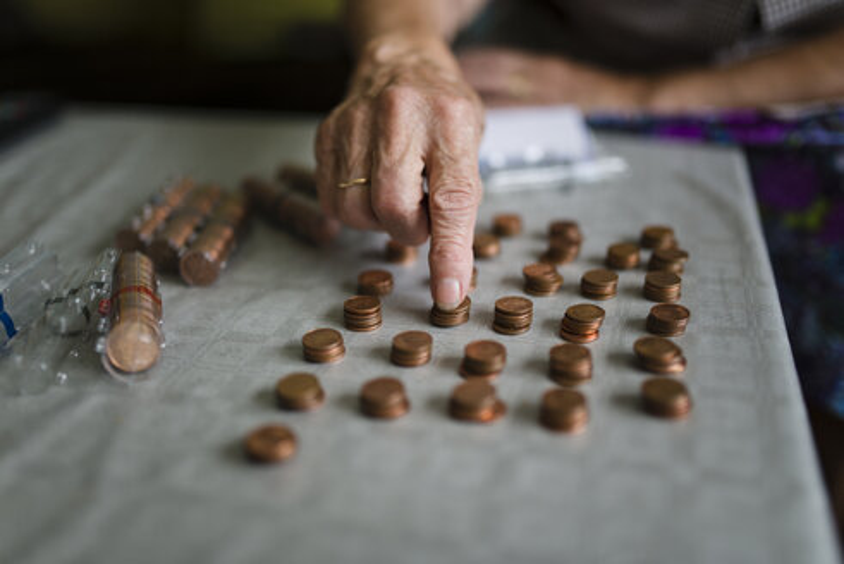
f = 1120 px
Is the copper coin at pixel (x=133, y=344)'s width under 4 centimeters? yes
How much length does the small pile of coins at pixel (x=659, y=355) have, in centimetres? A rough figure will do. approx. 2 centimeters
